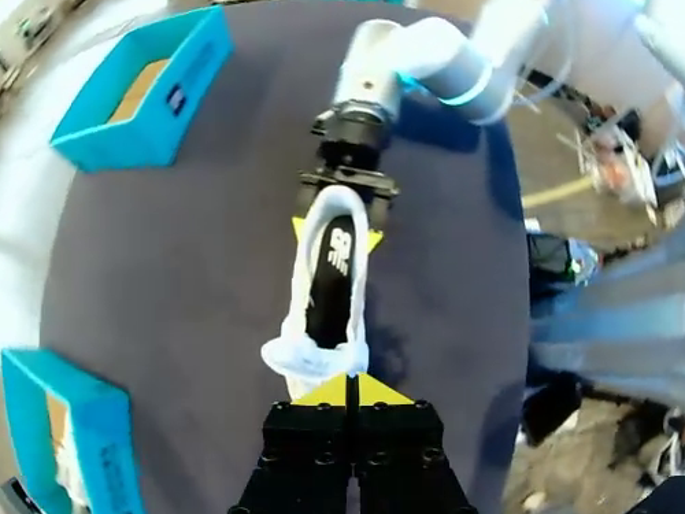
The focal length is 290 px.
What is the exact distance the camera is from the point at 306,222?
1.107 feet

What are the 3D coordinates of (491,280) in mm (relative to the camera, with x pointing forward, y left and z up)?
(406, -230, -35)

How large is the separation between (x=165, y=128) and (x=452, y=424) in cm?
66.9

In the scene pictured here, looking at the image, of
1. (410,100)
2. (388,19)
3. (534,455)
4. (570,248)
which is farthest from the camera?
(534,455)

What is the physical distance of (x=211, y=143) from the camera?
1.526ft

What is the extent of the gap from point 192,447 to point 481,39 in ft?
2.44

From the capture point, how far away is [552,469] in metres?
0.92

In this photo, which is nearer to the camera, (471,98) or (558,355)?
(471,98)

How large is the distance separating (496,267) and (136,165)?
67.8 cm

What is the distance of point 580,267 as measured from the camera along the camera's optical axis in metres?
0.82

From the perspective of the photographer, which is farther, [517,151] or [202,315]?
[517,151]

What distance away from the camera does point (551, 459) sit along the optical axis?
940 millimetres

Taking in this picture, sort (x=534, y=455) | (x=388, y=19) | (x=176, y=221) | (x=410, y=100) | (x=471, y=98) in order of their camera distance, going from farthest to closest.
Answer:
(x=534, y=455) > (x=388, y=19) > (x=410, y=100) > (x=176, y=221) > (x=471, y=98)

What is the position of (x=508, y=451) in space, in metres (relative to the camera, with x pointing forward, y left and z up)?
(0.332, -0.266, -0.314)

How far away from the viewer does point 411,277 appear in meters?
0.41

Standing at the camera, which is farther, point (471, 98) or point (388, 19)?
point (388, 19)

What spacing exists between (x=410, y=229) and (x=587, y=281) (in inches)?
24.40

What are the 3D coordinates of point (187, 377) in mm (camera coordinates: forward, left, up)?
(362, 235, -178)

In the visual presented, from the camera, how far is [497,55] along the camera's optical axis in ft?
0.94

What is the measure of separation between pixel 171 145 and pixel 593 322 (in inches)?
37.65

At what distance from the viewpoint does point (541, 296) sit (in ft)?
2.50

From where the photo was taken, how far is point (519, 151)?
138.9 cm

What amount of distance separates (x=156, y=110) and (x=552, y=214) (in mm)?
1749
